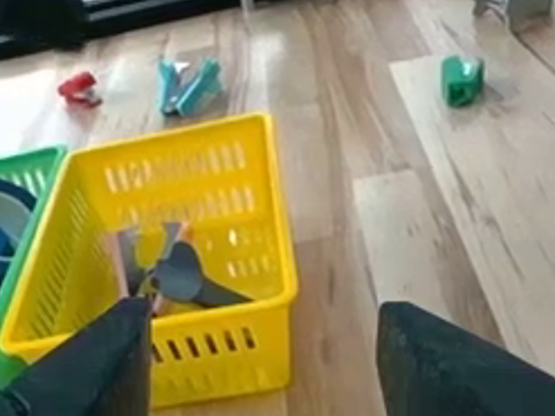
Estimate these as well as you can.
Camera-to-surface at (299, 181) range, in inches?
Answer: Approximately 17 in.
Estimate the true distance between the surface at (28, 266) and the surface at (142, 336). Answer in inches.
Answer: Approximately 9 in.
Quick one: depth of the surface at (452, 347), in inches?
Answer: Approximately 4 in.
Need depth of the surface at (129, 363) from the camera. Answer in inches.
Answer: Approximately 3 in.
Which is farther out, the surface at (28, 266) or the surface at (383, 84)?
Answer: The surface at (383, 84).
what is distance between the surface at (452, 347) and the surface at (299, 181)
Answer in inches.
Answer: Approximately 14 in.
